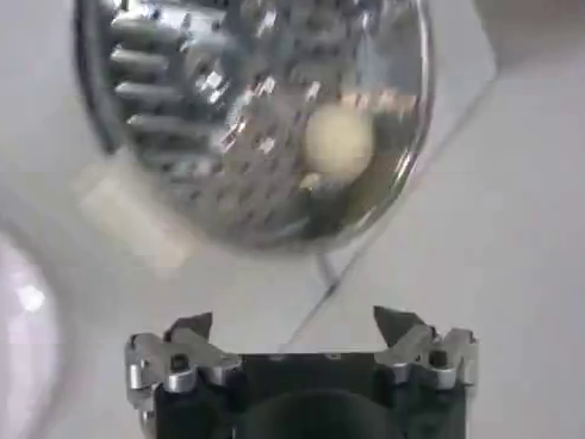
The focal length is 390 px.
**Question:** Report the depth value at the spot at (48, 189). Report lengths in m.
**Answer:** 0.388 meters

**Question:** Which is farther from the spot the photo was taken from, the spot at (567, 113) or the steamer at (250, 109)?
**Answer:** the spot at (567, 113)

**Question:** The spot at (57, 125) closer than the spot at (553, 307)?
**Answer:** yep

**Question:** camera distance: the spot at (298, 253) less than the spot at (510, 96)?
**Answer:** yep

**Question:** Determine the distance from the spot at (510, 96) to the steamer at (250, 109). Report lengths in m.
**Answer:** 0.568 meters

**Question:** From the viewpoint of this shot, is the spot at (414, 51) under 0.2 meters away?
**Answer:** nope

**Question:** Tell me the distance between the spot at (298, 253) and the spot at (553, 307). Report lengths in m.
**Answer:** 0.859 meters

